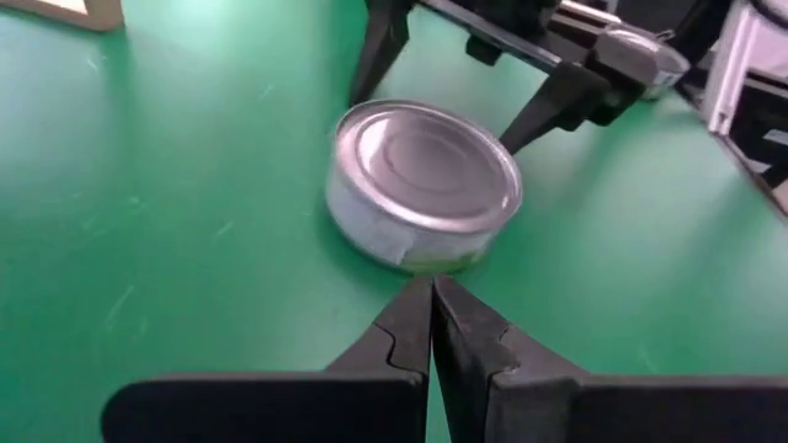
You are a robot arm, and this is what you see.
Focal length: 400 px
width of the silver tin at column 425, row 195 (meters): 0.073
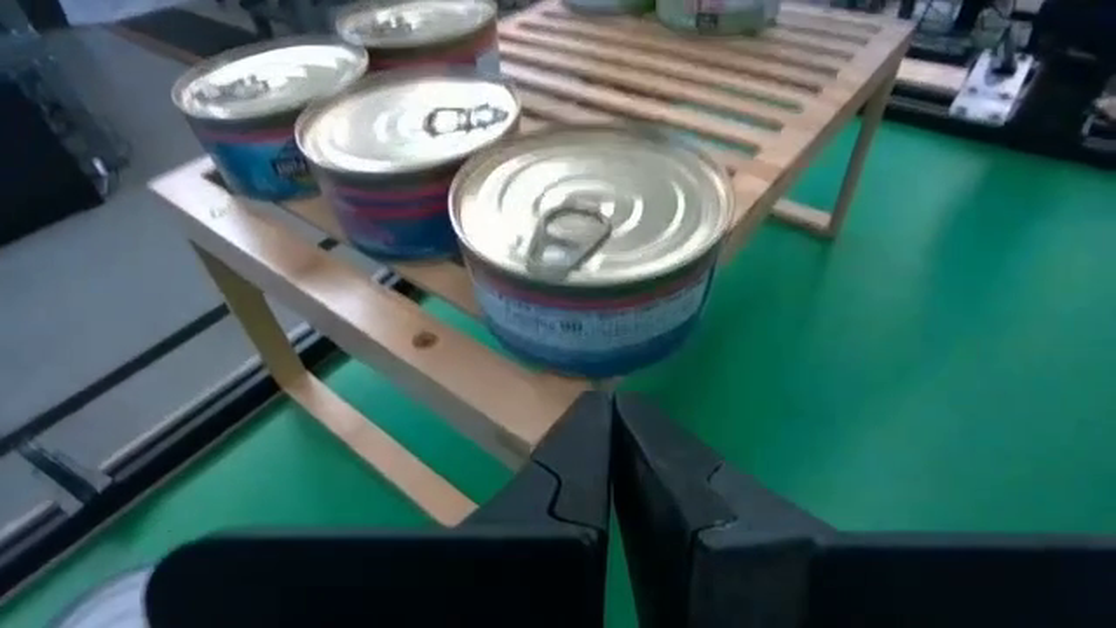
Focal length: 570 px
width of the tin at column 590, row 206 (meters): 0.071
